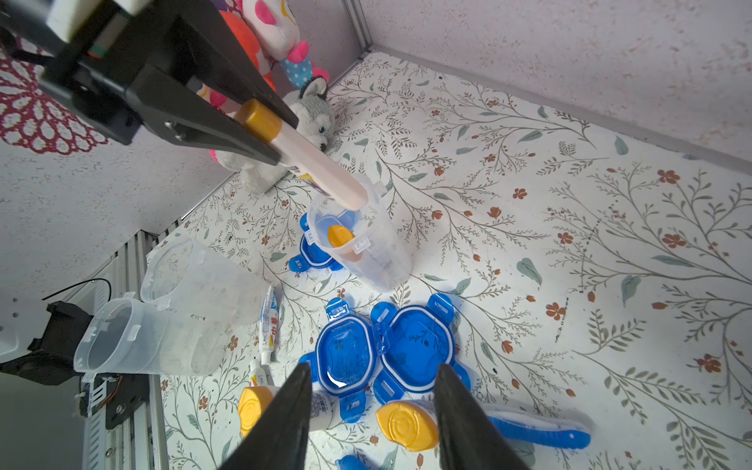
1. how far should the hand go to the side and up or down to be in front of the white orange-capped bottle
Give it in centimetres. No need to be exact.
Left by 4 centimetres; up by 4 centimetres.
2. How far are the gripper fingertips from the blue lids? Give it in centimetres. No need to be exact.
About 23 centimetres.
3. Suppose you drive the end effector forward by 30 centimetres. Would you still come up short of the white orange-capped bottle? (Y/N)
N.
